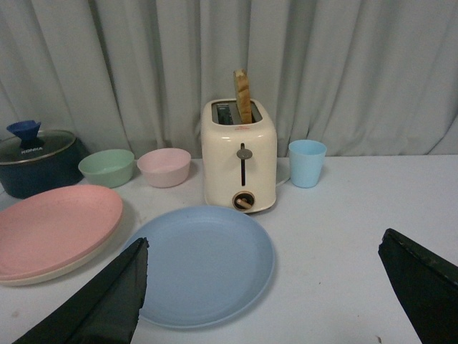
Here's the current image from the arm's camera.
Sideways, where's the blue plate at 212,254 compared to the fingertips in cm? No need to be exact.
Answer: left 4
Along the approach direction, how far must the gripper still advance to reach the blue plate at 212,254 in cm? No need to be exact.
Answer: 24
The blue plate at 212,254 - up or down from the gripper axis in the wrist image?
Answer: down
